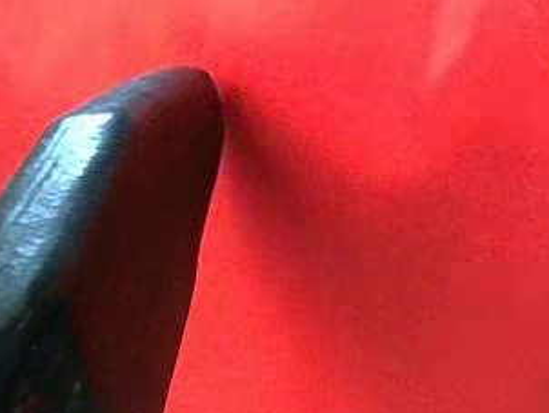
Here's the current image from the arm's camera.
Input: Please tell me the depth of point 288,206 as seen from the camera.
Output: 4.1 in.
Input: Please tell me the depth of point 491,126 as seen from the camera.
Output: 2.9 in.
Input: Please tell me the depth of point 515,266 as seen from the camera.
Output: 3.2 in.
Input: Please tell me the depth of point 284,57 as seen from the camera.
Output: 3.7 in.
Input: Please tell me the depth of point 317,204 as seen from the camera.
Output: 3.9 in.
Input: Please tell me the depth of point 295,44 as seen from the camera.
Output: 3.6 in.
